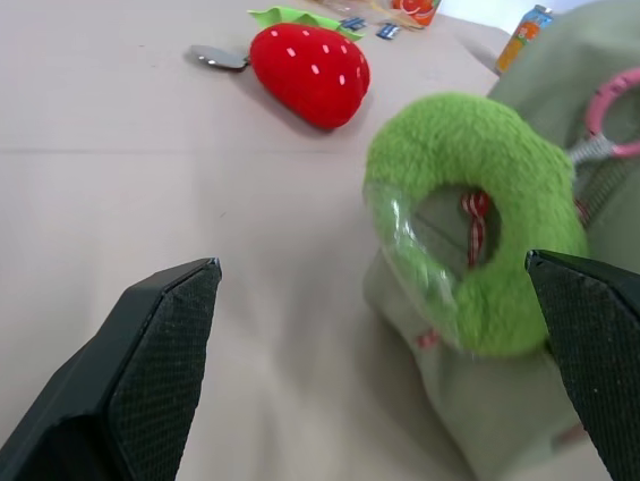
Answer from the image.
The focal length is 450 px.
[request] Is it more than 30 cm from the camera to the green plush keychain @ column 471, row 216? Return a boolean.
[reply] False
[request] How far off is pixel column 608, row 330 from whoever took this picture (cm)? Roughly is fine. Leave out the unit.
[reply] 7
[request] distance camera pixel column 363, row 38
Answer in cm. Roughly is fine. Leave out the unit.
[reply] 51
[request] Which is closer to where the photo was taken from, pixel column 232, row 62 or pixel column 508, row 200?
[reply] pixel column 508, row 200
[request] So how far away from us is pixel column 395, row 243 in this picture (cm)? Roughly is fine. Leave out the unit.
[reply] 14
[request] depth from camera for pixel column 530, row 176
Answer in cm. Roughly is fine. Leave out the unit.
[reply] 12
[request] Report the point-to-point distance between pixel column 306, row 294 and the green plush keychain @ column 471, row 216. Answer in cm. Roughly is fine. Leave out the unit.
[reply] 10
